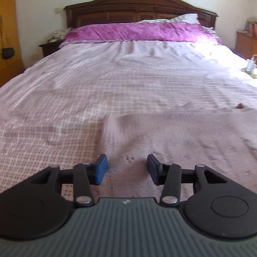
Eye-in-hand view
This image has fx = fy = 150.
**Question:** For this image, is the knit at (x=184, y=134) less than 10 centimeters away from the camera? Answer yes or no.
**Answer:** no

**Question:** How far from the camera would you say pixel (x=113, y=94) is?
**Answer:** The camera is 32.8 centimeters from pixel (x=113, y=94).

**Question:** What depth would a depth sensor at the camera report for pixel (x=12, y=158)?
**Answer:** Roughly 18.4 centimeters from the viewpoint.

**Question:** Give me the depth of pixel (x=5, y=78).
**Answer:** Looks like 147.3 centimeters.

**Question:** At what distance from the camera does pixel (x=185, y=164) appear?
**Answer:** It's roughly 17.2 centimeters from the lens.

